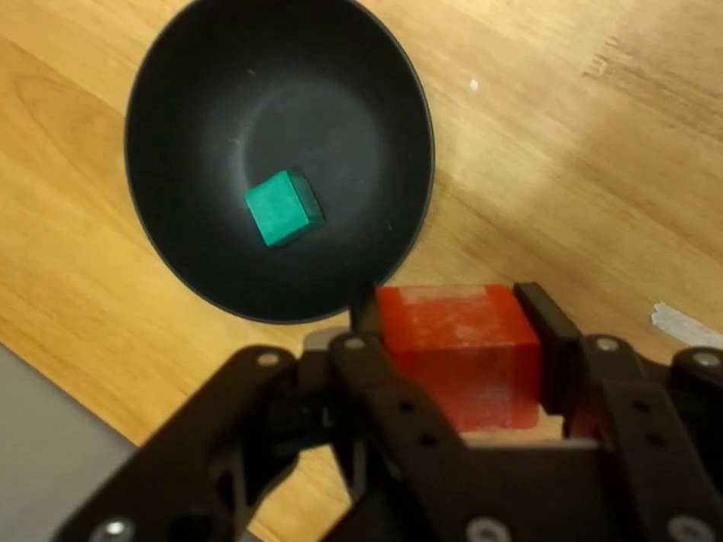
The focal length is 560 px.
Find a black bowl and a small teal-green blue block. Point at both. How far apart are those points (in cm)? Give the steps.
Black bowl: at (340, 137), depth ≈ 33.6 cm
Small teal-green blue block: at (280, 208), depth ≈ 32.8 cm
Offset across the image ≈ 5.5 cm
Depth offset = 33.6 - 32.8 = 0.8 cm
Distance = √(offset across the image² + depth offset²) = √(5.5² + 0.8²) = 5.6 cm
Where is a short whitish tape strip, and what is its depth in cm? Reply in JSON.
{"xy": [690, 327], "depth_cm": 30.1}
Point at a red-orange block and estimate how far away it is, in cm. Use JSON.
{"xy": [462, 337], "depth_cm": 14.1}
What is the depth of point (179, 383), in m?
0.412
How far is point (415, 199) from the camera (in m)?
0.289
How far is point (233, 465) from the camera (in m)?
0.095
